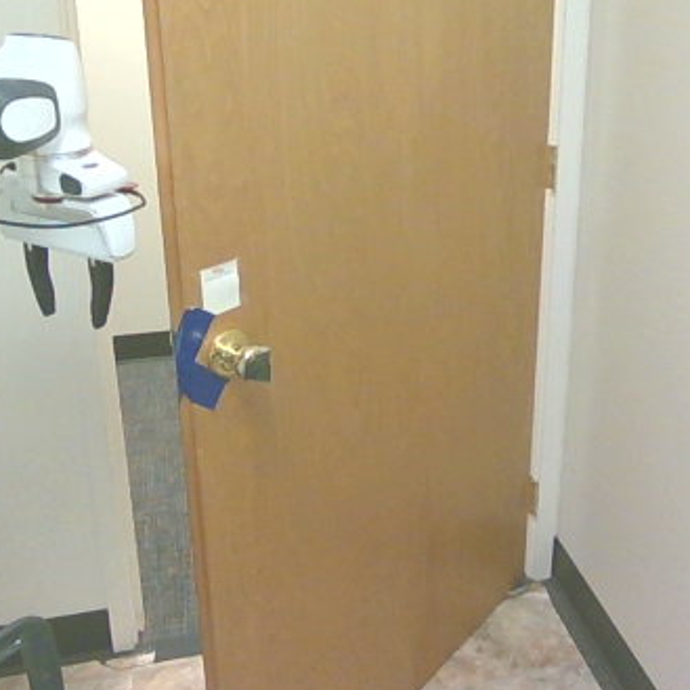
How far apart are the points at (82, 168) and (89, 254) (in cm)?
10.6
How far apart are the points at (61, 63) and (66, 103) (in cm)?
4.3
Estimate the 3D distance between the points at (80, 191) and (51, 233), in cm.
10.0
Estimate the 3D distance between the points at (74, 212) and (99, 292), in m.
0.10
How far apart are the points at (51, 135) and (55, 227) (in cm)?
13.7
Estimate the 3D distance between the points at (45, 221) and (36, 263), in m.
0.07
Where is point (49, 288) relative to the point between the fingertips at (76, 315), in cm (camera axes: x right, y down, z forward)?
-3.7, -3.4, 0.7
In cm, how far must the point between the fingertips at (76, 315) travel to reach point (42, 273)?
6.6
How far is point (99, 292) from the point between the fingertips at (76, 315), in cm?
7.2
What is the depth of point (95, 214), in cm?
92.6
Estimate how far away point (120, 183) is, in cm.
94.1
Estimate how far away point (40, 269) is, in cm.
101.8
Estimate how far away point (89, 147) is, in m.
0.95
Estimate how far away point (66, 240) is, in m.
0.97
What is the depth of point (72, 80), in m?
0.91
